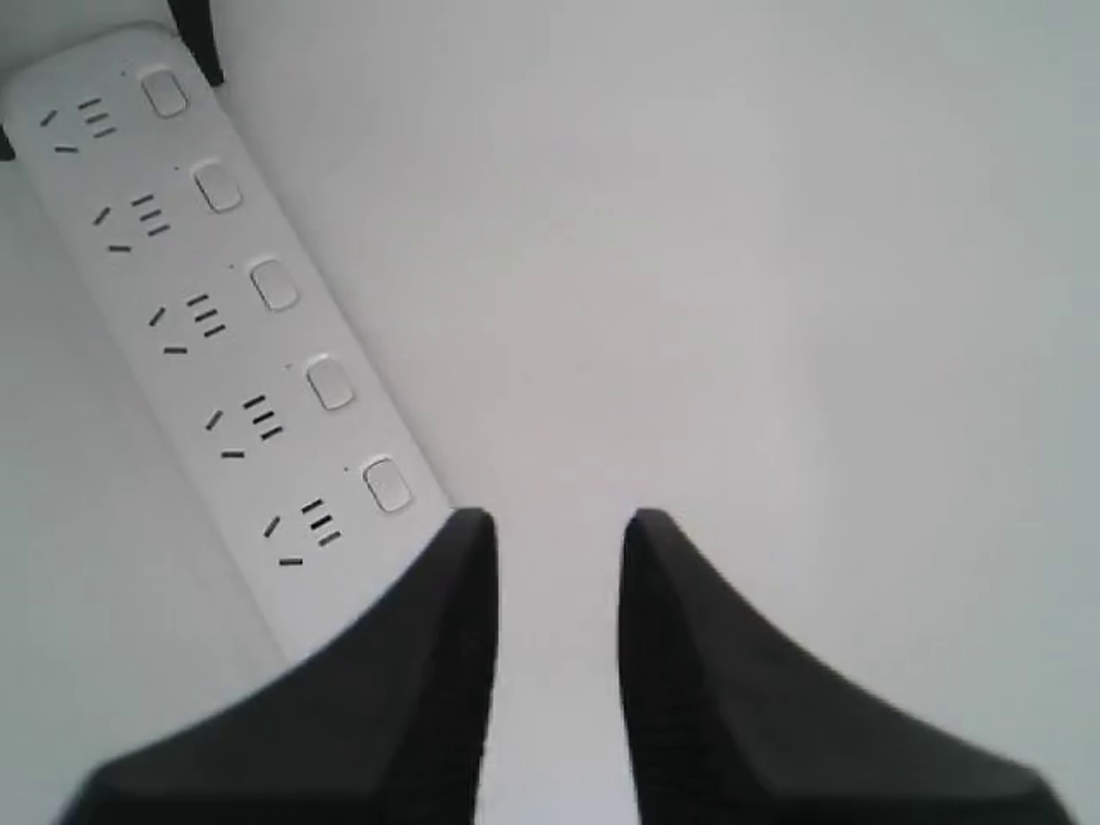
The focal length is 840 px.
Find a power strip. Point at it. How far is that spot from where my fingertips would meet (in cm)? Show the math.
Where the fingertips would meet: at (559, 614), depth ≈ 12.0 cm
Power strip: at (299, 454), depth ≈ 29.7 cm
Forward = object depth − fingertip depth = 29.7 − 12.0 = 17.7 cm
Right of the fingertips ≈ -8.8 cm
Down from the fingertips ≈ -0.6 cm
Straight-line distance = √(forward² + right² + down²) = √(17.7² + (-8.8)² + (-0.6)²) = 19.8 cm
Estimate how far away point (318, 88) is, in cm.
35.5
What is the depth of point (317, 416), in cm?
30.1
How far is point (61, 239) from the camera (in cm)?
31.7
